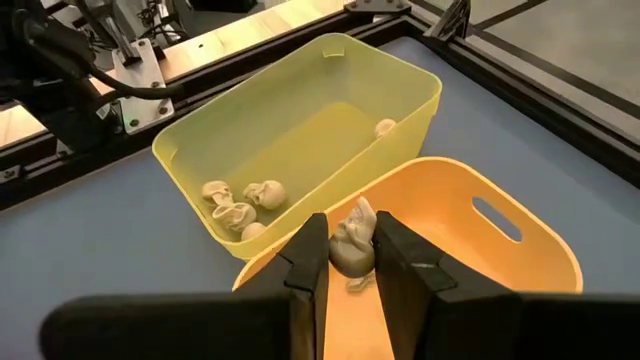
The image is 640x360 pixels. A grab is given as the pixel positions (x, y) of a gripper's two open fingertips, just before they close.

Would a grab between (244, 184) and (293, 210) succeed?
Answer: Yes

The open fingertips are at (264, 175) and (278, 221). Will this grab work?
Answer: Yes

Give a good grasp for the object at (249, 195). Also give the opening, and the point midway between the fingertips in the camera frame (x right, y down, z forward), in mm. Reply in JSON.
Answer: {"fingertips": [[253, 179], [285, 217]], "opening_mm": 51, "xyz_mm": [-41, 15, 266]}

